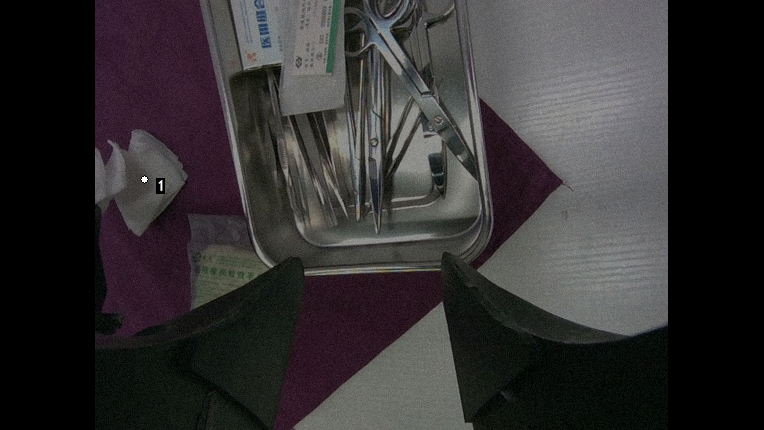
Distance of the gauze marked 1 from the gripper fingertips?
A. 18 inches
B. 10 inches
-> B. 10 inches
